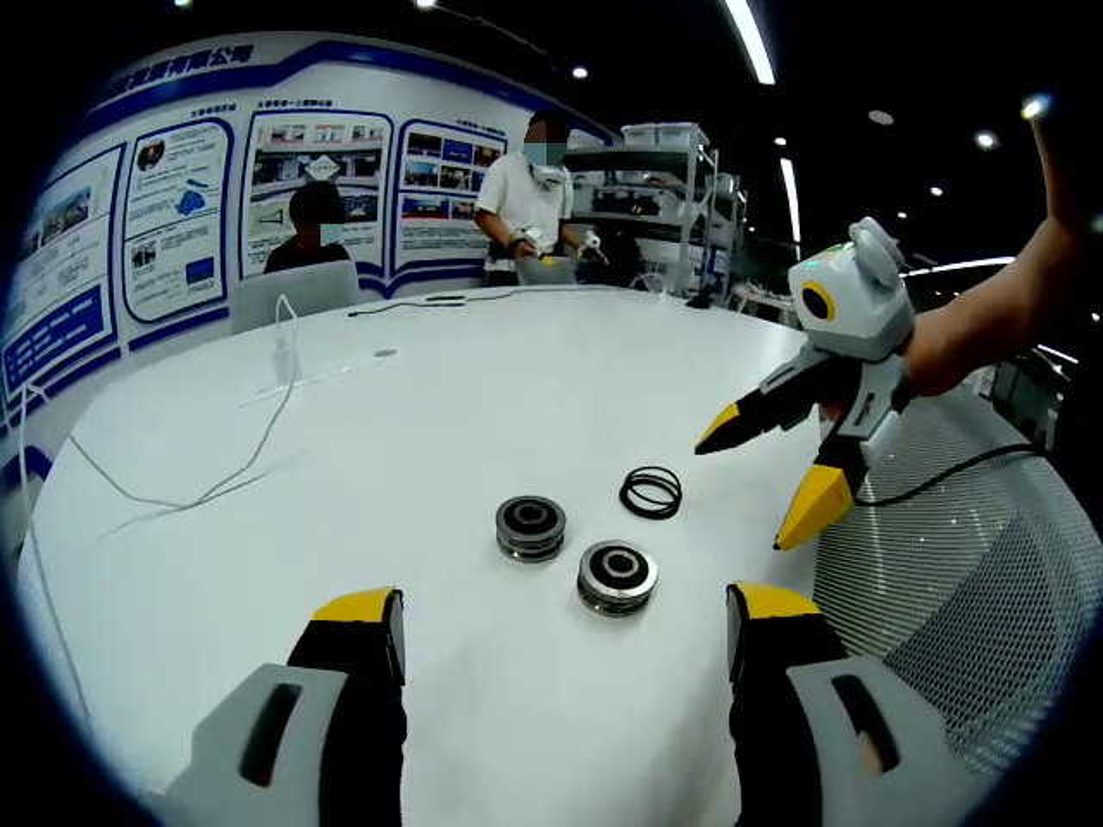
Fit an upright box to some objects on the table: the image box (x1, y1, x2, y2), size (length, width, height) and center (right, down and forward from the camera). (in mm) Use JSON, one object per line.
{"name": "metal bearing", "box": [577, 541, 657, 617], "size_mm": [39, 35, 21], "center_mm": [33, 89, 178]}
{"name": "metal bearing", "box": [496, 496, 567, 562], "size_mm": [38, 35, 20], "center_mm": [-13, 70, 210]}

